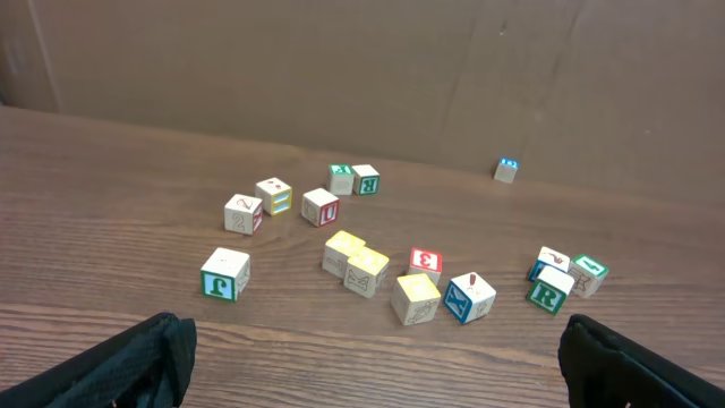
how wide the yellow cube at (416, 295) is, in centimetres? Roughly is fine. Roughly 4 centimetres.
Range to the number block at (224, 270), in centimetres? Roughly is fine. Its depth is about 30 centimetres.
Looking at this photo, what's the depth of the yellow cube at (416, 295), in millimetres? Roughly 309 millimetres.
